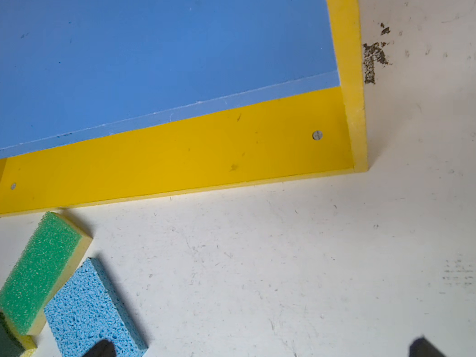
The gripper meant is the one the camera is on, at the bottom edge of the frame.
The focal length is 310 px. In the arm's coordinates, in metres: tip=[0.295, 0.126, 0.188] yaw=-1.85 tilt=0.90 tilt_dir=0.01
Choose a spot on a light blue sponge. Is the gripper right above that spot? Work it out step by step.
Light blue sponge: at (87, 315)
Going straight down, the gripper lands at: (333, 326)
Offset right in the image ≈ -0.250 m
Offset up in the image ≈ 0.008 m
Image right, in the arm's axes = (cos(yaw), sin(yaw)) = (cos(-1.85), sin(-1.85)) = (-0.276, -0.961)
Image up, in the arm's axes = (-sin(yaw), cos(yaw)) = (0.961, -0.276)
Move = offset right · image right + offset up · image up = -0.250 · (-0.276, -0.961) + 0.008 · (0.961, -0.276) = (0.077, 0.238) m
Target = tip + move = (0.295, 0.126) + (0.077, 0.238) = (0.372, 0.364) m
Length of the move = √(0.077² + 0.238²) = 0.250 m
Lined up (within 0.02 m)? 0.250 ≥ 0.02, so no
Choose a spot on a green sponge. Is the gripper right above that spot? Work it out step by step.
Green sponge: at (53, 253)
Going straight down, the gripper lands at: (333, 326)
Offset right in the image ≈ -0.308 m
Offset up in the image ≈ 0.071 m
Image right, in the arm's axes = (cos(yaw), sin(yaw)) = (cos(-1.85), sin(-1.85)) = (-0.276, -0.961)
Image up, in the arm's axes = (-sin(yaw), cos(yaw)) = (0.961, -0.276)
Move = offset right · image right + offset up · image up = -0.308 · (-0.276, -0.961) + 0.071 · (0.961, -0.276) = (0.153, 0.276) m
Target = tip + move = (0.295, 0.126) + (0.153, 0.276) = (0.448, 0.402) m
Length of the move = √(0.153² + 0.276²) = 0.316 m
Lined up (within 0.02 m)? 0.316 ≥ 0.02, so no
